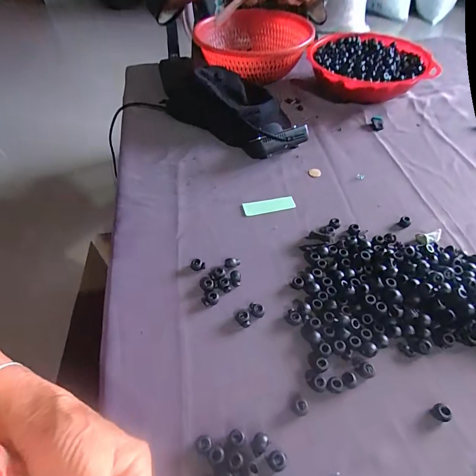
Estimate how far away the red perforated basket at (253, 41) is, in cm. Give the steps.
Opposite edges: (194, 27), (313, 41)
Actual size ≈ 27.7 cm
Apparent size = √((313 − 194)² + (41 − 27)²) = 120 px
Focal length ≈ 320 px
Distance = focal length × actual size / apparent size = 320 × 27.7 / 120 = 73.9 cm
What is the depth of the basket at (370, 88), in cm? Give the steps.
Opposite edges: (311, 67), (441, 67)
Actual size ≈ 27.7 cm
Apparent size = 441 − 311 = 130 px
Distance = focal length × actual size / apparent size = 320 × 27.7 / 130 = 68.2 cm
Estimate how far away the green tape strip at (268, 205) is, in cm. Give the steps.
Opposite edges: (242, 210), (294, 202)
Actual size ≈ 8.1 cm
Apparent size = √((294 − 242)² + (210 − 202)²) = 53 px
Distance = focal length × actual size / apparent size = 320 × 8.1 / 53 = 48.9 cm
